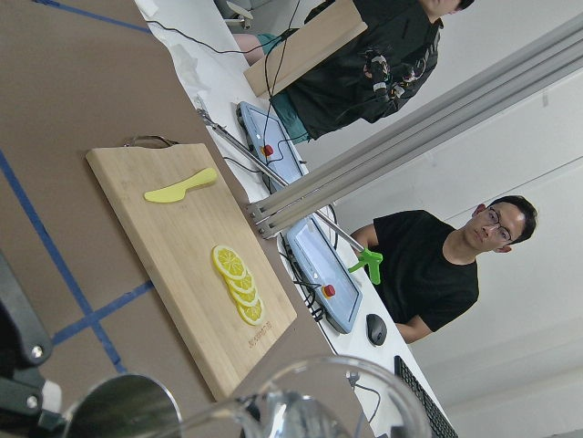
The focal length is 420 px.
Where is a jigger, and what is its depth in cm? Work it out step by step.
Location: (123, 406)
Edge pixels: (77, 406), (177, 406)
Size in the image = 177 - 77 = 100 px
Physical size ≈ 5.1 cm
Depth = focal length * physical size / size in the image = 420 * 5.1 / 100 = 21.4 cm
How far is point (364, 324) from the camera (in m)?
1.236
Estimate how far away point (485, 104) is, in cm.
59.1
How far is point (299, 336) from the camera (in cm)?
70.8
